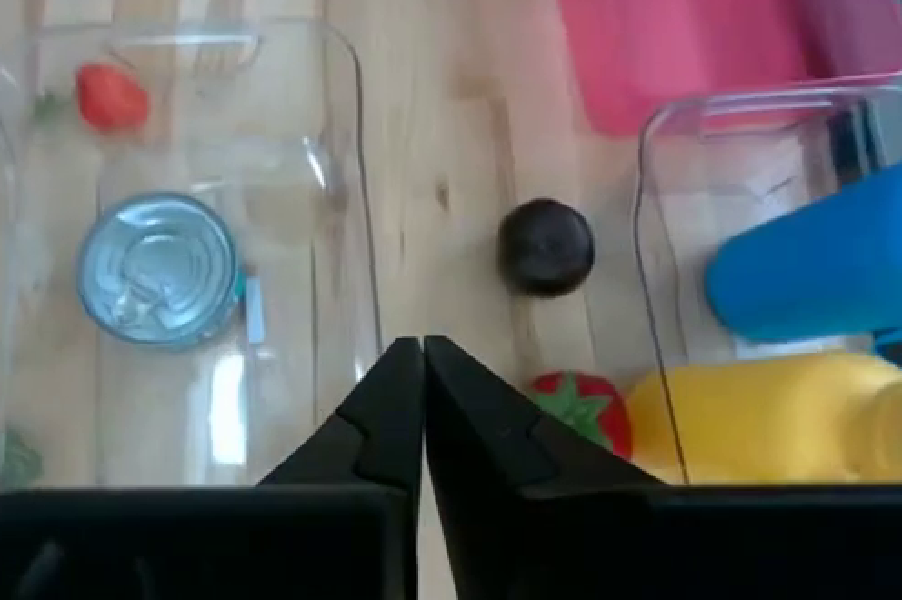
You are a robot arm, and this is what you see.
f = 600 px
Question: To crop the dark round plum @ x=544, y=235 out of this picture while leaving the can @ x=159, y=266 in, which edge, right or left, should the crop come from?
Answer: right

Question: To get the can @ x=159, y=266 more centred, should the arm rotate the camera a bit left?
Answer: yes

